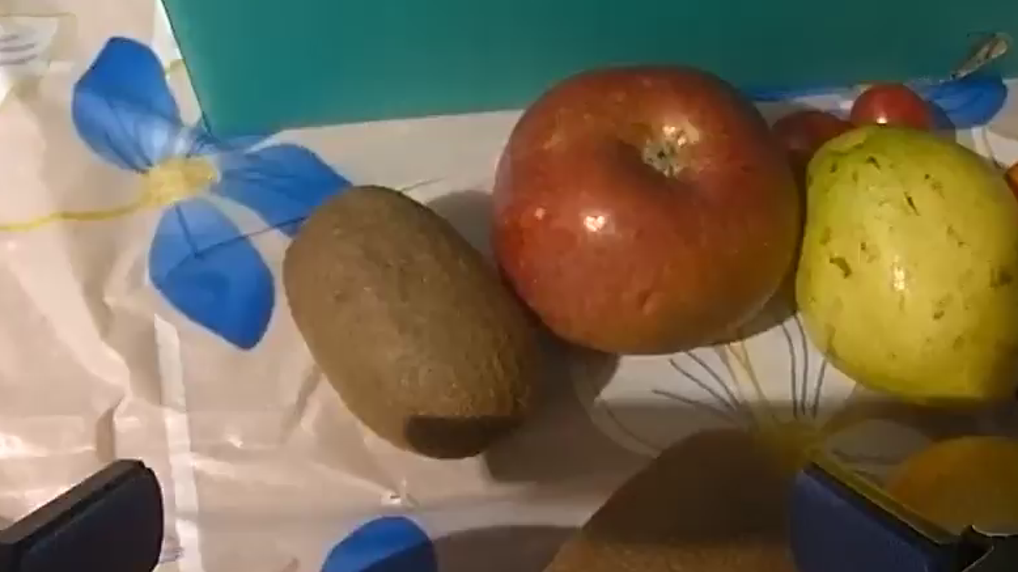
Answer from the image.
Q: Find the distance between the red apple seen at (647, 203) and the camera.
(A) 6.3 cm
(B) 11.0 cm
(C) 3.5 cm
(D) 19.4 cm
A: D
Q: How wide does the hand have to open to take the red apple seen at (647, 203)?
(A) 2.0 cm
(B) 3.6 cm
(C) 6.6 cm
A: C
Q: Not the pixel distance, the real one: how far is the yellow fruit seen at (915, 274) from the cherry tomato seen at (894, 97)?
(A) 14.2 cm
(B) 7.5 cm
A: B
Q: Which of the cherry tomato seen at (894, 97) and the yellow fruit seen at (915, 274) is at the greater distance from the camera?
(A) the cherry tomato
(B) the yellow fruit
A: A
